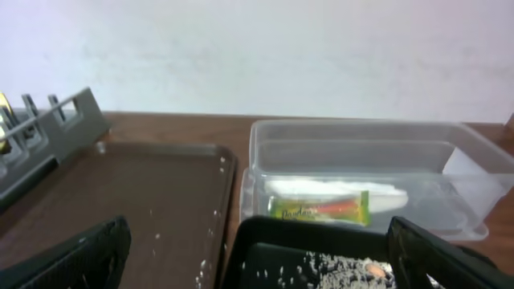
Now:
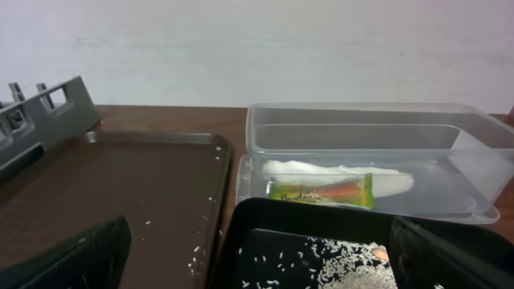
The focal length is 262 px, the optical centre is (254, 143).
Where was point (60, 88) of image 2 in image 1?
[71, 101]
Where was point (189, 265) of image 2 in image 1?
[197, 278]
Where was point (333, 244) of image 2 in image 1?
[330, 259]
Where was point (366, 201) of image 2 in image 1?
[362, 217]
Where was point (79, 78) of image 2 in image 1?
[88, 89]
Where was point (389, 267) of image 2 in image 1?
[381, 282]
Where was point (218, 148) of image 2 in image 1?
[223, 160]
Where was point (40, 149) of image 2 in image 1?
[54, 161]
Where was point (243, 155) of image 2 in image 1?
[247, 167]
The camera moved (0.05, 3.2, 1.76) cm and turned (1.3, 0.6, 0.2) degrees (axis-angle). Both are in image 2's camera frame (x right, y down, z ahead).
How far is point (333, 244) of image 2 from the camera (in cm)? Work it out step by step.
Match in image 1: (330, 259)
Lens distortion: small
Without the rotation = (330, 259) rotated by (-1.3, -0.6, -0.2) degrees = (328, 266)
Shift in y = 266 − 244 = 22 px
Pixels from centre = 266 − 143 = 123 px
Depth = (focal length × move down − pixels from centre × move ahead) ÷ shift = (262 × 3.2 − 123 × 1.76) ÷ 22 = (838.4 − 216.48) ÷ 22 = 621.92 ÷ 22 = 28.3 cm
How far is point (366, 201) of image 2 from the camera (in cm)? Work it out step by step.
Match in image 1: (362, 217)
Lens distortion: small
Without the rotation = (362, 217) rotated by (-1.3, -0.6, -0.2) degrees = (360, 223)
Shift in y = 223 − 201 = 22 px
Pixels from centre = 223 − 143 = 80 px
Depth = (focal length × move down − pixels from centre × move ahead) ÷ shift = (262 × 3.2 − 80 × 1.76) ÷ 22 = (838.4 − 140.8) ÷ 22 = 697.6 ÷ 22 = 31.7 cm
